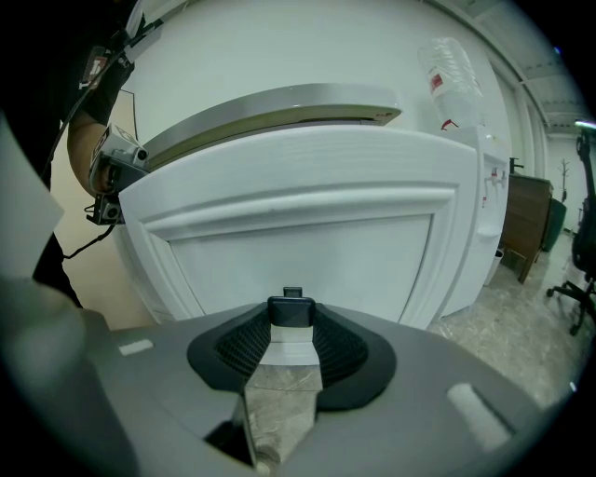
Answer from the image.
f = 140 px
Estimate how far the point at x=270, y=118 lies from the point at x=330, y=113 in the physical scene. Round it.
11cm
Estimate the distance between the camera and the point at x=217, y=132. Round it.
22cm
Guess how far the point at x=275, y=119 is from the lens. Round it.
22cm
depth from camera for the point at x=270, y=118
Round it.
22cm
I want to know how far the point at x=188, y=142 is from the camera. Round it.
22cm
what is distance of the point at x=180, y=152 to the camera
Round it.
24cm
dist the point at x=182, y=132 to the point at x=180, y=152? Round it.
5cm
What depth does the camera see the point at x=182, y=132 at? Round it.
20cm
